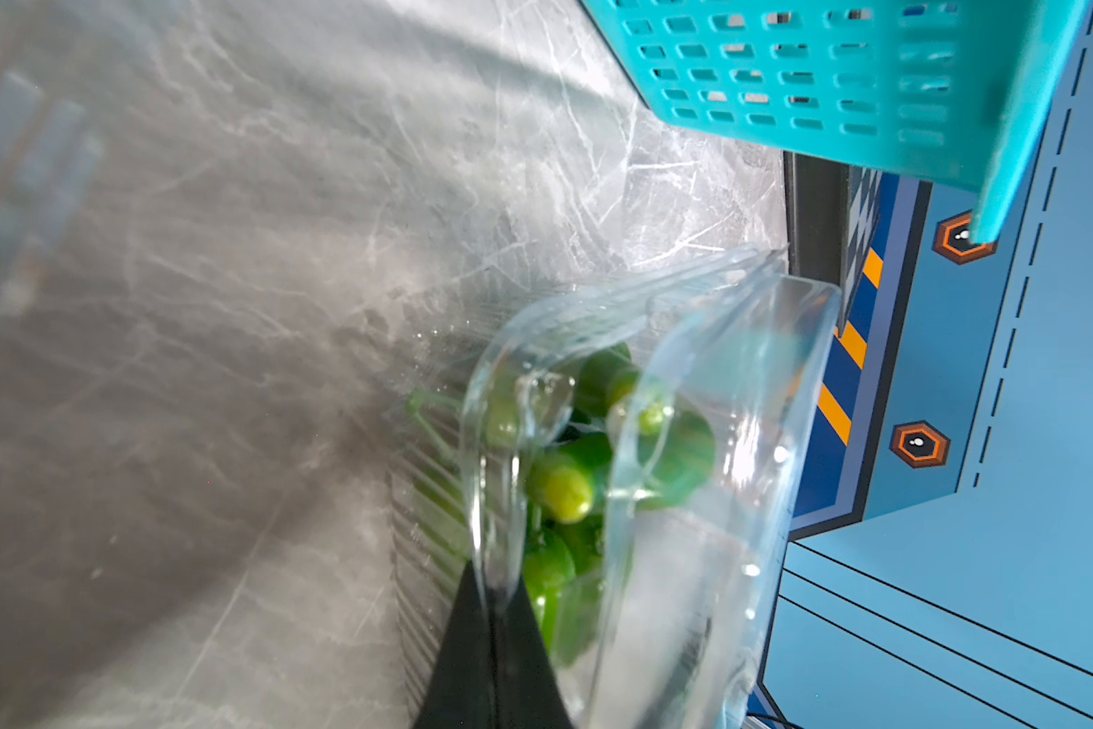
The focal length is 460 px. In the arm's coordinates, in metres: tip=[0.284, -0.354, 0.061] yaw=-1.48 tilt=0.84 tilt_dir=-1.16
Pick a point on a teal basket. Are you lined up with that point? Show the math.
Teal basket: at (872, 41)
Where the gripper would land if lowered straight down: (378, 496)
Gap right in the image ≈ 0.084 m
Gap up in the image ≈ 0.106 m
Image right, in the arm's axes = (cos(yaw), sin(yaw)) = (cos(-1.48), sin(-1.48)) = (0.091, -0.996)
Image up, in the arm's axes = (-sin(yaw), cos(yaw)) = (0.996, 0.091)
Move = gap right · image right + gap up · image up = 0.084 · (0.091, -0.996) + 0.106 · (0.996, 0.091) = (0.113, -0.074) m
New position = tip + move = (0.284, -0.354) + (0.113, -0.074) = (0.397, -0.428) m
Distance to move = √(0.113² + (-0.074)²) = 0.135 m
Lined up (within 0.02 m)? 0.135 ≥ 0.02, so no
